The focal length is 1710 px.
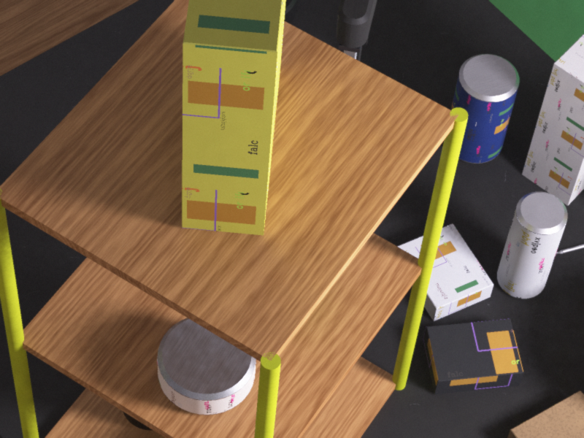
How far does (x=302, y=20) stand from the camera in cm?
204.2

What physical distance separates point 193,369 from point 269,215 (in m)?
0.20

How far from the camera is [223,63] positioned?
114.8 cm

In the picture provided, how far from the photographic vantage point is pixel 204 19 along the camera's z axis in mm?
1145

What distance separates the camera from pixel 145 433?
171.6 centimetres

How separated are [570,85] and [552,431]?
35.8 cm

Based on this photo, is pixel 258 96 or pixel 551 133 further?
pixel 551 133

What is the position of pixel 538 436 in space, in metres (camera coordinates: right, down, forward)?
(0.247, 0.219, 1.717)

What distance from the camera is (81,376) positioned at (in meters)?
1.49

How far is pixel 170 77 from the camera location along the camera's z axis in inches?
55.07

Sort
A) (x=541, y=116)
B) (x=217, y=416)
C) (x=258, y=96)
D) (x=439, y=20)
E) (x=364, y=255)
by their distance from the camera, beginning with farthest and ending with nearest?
(x=439, y=20) > (x=541, y=116) > (x=364, y=255) > (x=217, y=416) > (x=258, y=96)

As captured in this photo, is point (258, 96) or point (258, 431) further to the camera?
point (258, 431)

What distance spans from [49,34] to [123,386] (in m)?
1.52

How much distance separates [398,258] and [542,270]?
0.27 m

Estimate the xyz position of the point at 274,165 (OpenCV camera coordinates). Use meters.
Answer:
(-0.014, -0.042, 1.355)

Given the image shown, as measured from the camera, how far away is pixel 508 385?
69.93 inches

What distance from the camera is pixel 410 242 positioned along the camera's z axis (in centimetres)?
184.2
